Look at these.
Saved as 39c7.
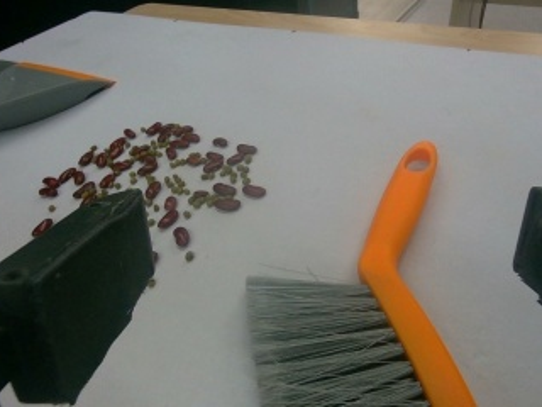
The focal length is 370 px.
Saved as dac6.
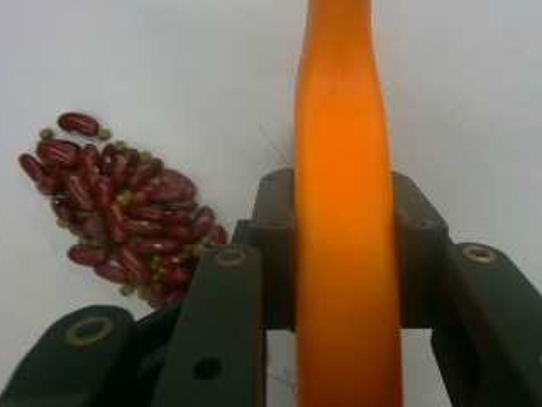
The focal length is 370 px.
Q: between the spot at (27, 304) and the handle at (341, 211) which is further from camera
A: spot at (27, 304)
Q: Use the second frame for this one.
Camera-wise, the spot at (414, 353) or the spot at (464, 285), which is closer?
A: spot at (464, 285)
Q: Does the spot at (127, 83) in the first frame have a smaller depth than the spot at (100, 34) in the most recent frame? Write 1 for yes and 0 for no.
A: 0
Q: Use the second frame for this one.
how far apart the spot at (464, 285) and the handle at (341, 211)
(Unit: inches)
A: 1.0
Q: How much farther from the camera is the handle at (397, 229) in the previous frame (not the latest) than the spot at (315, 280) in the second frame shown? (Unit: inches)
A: 4.8
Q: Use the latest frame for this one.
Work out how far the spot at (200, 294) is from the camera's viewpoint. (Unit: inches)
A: 2.4
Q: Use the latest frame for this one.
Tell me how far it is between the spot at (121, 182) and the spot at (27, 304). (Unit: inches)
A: 2.3
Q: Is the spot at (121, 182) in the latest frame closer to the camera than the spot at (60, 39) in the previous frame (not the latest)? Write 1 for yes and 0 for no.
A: 1
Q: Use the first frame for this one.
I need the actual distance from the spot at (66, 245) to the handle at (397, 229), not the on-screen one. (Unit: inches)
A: 6.4
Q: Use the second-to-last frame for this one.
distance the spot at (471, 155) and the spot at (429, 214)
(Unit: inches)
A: 2.6
